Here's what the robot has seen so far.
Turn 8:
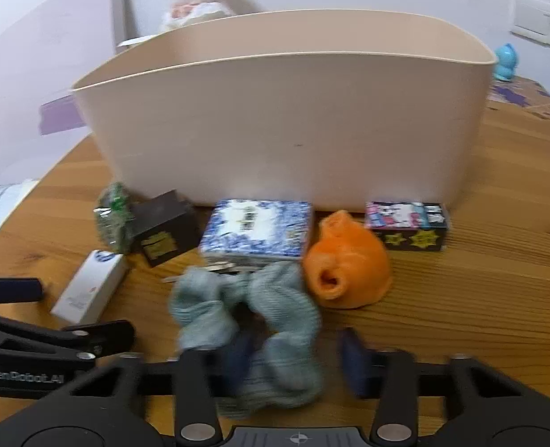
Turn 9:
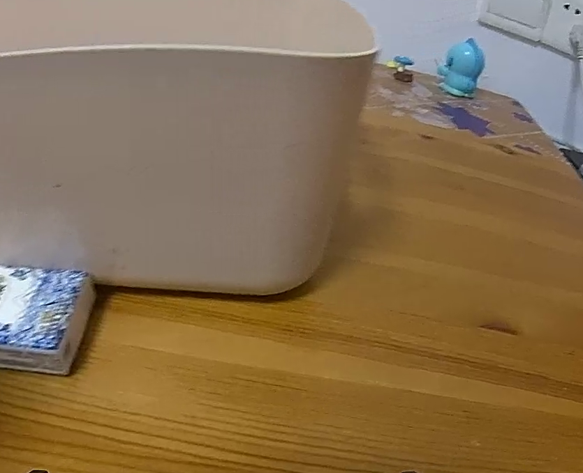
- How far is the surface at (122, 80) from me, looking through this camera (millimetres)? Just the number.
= 156
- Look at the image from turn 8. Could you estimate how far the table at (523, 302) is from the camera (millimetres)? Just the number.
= 155
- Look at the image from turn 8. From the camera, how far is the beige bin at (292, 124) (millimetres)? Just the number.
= 171
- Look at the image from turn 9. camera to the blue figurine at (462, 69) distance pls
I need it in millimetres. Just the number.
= 550
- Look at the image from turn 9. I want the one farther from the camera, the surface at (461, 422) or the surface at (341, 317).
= surface at (341, 317)
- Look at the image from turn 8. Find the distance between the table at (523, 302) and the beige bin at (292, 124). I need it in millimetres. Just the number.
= 171
